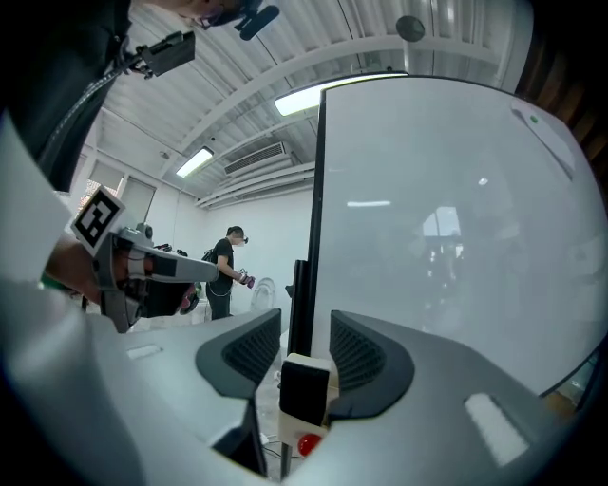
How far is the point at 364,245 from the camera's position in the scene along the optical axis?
0.216 m

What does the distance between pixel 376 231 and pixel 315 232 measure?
0.102 meters

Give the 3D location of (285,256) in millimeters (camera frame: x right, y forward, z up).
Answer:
(-333, 2286, -265)

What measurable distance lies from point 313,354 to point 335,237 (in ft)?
0.670

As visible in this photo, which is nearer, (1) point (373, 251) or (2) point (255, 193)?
(1) point (373, 251)

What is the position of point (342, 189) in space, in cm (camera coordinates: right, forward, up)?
(6.6, 24.9, 9.3)

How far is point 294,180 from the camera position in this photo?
7.647ft

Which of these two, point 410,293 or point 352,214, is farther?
point 352,214

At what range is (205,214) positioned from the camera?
11.877ft

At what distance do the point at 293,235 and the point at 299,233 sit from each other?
124 millimetres

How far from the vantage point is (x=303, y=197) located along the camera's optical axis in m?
2.386

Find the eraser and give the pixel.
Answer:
(307, 387)

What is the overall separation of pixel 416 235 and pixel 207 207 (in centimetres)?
463.3

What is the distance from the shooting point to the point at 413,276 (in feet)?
0.582

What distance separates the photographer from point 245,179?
7.859 ft

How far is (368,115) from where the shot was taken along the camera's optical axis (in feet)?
0.855

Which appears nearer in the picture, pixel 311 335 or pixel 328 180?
pixel 311 335

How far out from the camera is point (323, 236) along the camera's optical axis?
24.5 cm
